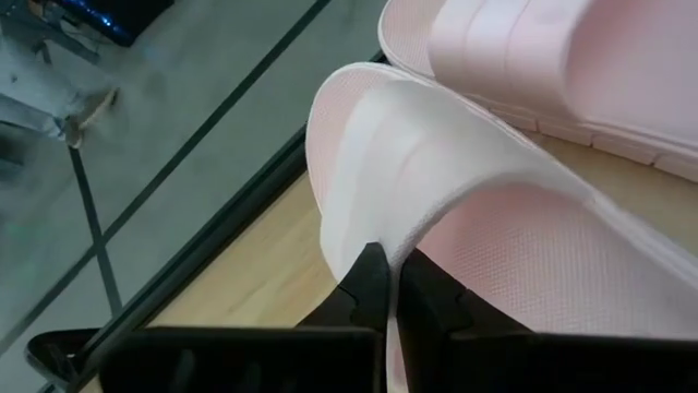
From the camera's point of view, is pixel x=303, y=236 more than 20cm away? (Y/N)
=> Y
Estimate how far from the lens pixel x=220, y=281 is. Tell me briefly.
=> About 29.2cm from the camera.
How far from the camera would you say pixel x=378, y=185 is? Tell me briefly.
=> 11.6cm from the camera.
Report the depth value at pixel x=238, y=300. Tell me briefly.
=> 27.4cm, roughly.
